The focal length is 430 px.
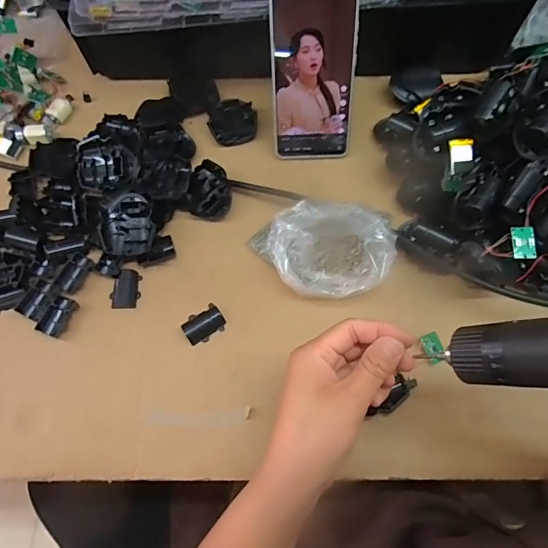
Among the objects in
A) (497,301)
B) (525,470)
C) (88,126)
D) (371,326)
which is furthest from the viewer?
(88,126)

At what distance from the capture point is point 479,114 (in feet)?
1.215

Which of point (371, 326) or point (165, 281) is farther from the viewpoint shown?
point (165, 281)

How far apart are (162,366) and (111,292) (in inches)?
3.58

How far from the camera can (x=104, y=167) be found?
45.3cm

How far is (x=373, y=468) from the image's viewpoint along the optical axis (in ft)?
1.140

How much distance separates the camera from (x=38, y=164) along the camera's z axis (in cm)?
45.8

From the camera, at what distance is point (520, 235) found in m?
0.351

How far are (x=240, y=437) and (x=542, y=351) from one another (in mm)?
240

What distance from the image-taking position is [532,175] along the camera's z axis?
1.195 feet

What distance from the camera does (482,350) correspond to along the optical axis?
229mm

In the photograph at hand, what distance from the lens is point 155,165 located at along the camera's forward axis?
17.45 inches

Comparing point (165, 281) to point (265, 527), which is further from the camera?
point (165, 281)

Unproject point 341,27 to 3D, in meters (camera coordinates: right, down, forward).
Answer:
(0.061, -0.222, 0.384)

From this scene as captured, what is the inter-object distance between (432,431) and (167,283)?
0.278m

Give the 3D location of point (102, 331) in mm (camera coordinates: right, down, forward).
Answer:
(-162, 54, 403)

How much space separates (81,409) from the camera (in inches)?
14.89

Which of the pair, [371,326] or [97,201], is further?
[97,201]

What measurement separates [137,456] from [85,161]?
300 millimetres

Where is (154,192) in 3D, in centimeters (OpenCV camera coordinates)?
(-11.7, -8.0, 41.8)

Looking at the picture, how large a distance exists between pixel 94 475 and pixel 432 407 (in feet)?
0.958

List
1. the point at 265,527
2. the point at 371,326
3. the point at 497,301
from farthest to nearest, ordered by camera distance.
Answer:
the point at 497,301 > the point at 371,326 > the point at 265,527

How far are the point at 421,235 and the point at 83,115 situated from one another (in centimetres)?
40.3
